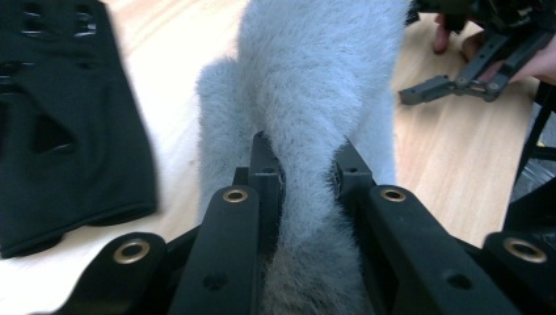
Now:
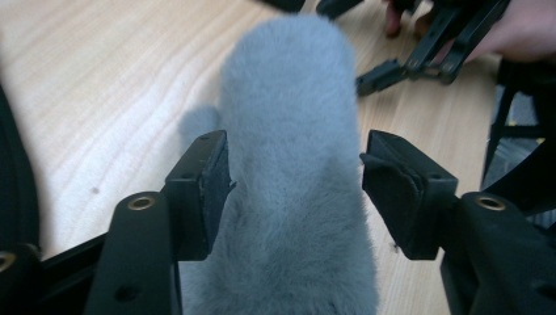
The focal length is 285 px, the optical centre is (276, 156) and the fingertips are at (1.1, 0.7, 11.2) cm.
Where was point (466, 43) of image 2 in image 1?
[513, 67]
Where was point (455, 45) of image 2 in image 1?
[503, 67]
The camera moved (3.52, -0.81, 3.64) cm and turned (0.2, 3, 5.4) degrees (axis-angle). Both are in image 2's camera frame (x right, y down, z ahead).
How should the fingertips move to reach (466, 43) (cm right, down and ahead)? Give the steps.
Match in image 1: (513, 67)
Lens distortion: small
Corrected for the turn = (513, 67) rotated by (-0.2, -3, -5.4) degrees = (480, 51)
Shift in x = 480 − 466 = 14 px
Pixels from centre = 480 − 276 = 204 px
Depth = (focal length × move right − pixels from centre × move ahead) ÷ shift = (285 × 3.52 − 204 × 3.64) ÷ 14 = (1003.2 − 742.56) ÷ 14 = 260.64 ÷ 14 = 18.6 cm
Right of the camera ≈ 12.5 cm
Down from the camera ≈ -7.5 cm
Offset = (right, down, depth) − fingertips = (12.5, -7.5, 18.6) − (1.1, 0.7, 11.2) = (11.4, -8.2, 7.4) cm
Between the fingers? no
